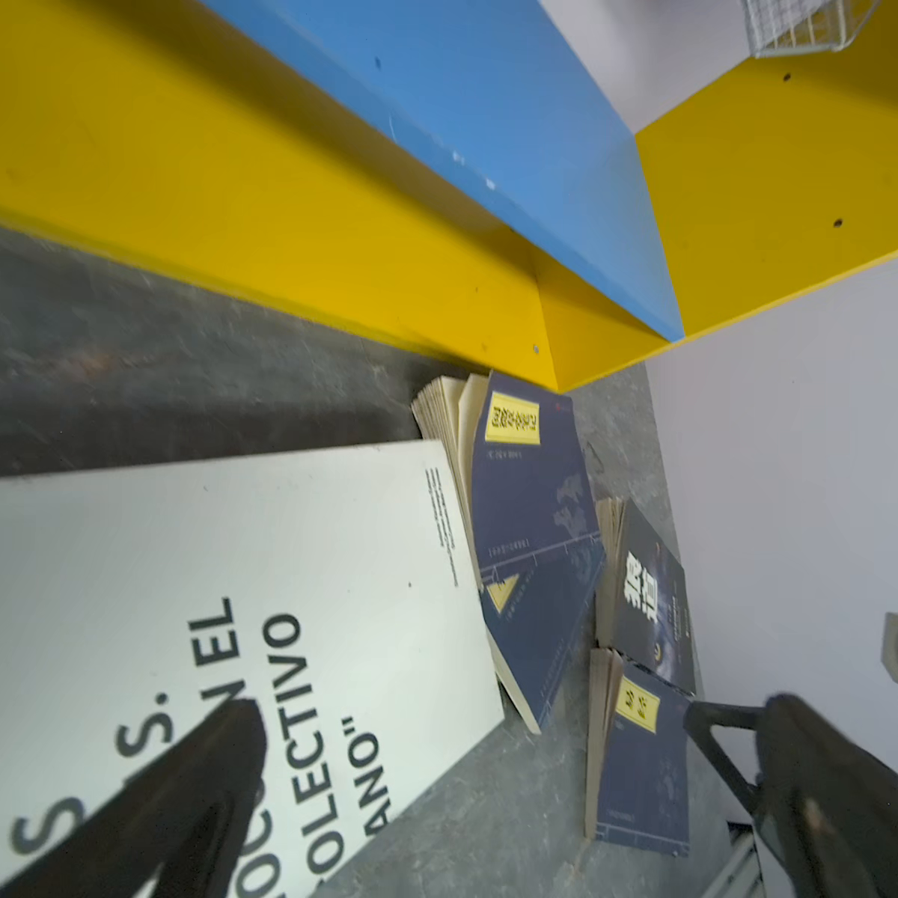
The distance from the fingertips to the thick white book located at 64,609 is 142 millimeters.
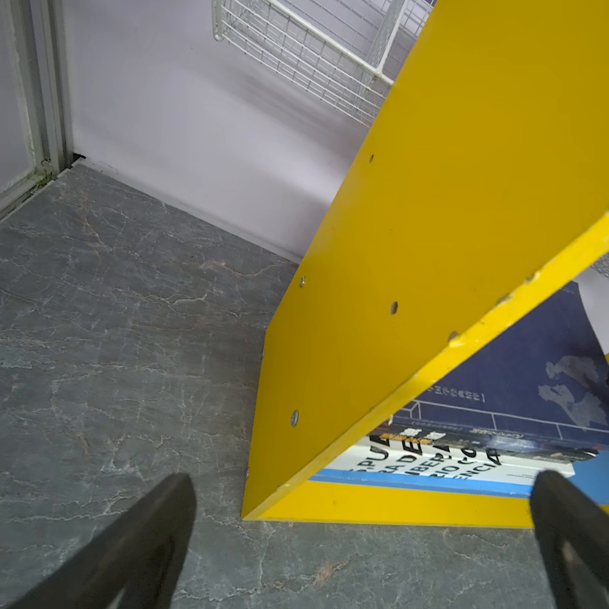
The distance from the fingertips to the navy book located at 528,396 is 166 millimeters.
